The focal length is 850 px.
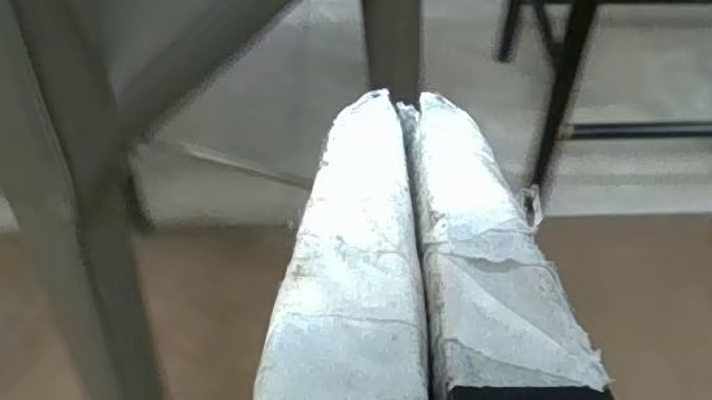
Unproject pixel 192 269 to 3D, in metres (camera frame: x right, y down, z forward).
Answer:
(-0.208, 0.088, 1.075)

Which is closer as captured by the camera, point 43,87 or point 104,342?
point 43,87

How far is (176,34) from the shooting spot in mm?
418

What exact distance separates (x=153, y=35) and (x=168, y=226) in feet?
2.447

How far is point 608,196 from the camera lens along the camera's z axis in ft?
3.794

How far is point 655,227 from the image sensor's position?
1.104 m

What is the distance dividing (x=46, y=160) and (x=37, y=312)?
0.736 metres

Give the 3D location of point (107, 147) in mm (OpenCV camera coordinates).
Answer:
(-115, -24, 386)

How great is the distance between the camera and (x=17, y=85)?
33.0 cm

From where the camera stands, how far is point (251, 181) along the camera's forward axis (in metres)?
1.196

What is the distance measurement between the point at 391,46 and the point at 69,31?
0.404 meters

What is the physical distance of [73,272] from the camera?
411 millimetres

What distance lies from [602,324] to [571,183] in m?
0.243

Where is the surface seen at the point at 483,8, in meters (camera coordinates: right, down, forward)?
(0.230, -0.346, 1.530)

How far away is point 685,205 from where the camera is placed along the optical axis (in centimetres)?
113.8

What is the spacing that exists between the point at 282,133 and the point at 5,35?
3.160 ft

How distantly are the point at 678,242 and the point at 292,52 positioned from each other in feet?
2.261

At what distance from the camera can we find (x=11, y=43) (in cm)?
31.8

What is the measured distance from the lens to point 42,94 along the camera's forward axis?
0.338m
